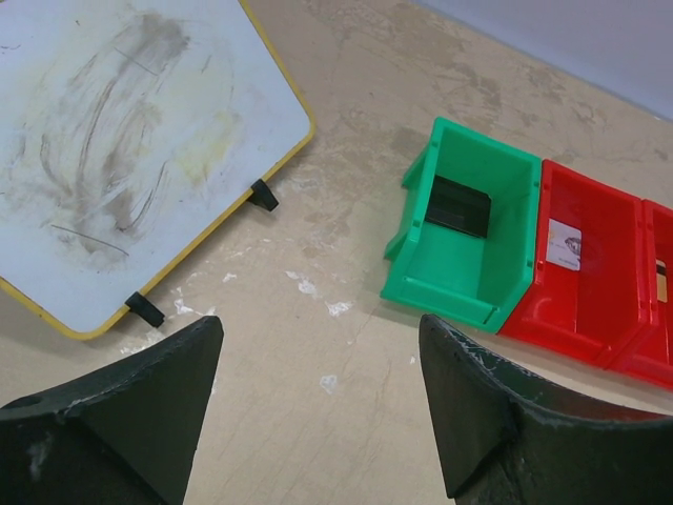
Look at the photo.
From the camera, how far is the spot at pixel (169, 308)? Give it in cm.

It's about 36.0 cm away.

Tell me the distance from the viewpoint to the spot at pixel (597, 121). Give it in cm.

57.3 cm, roughly.

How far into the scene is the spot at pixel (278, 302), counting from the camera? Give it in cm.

It's roughly 38.4 cm from the lens.

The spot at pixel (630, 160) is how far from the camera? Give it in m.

0.561 m from the camera.

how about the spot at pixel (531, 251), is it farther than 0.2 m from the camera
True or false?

True

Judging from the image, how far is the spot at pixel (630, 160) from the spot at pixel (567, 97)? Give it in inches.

About 4.9 in.

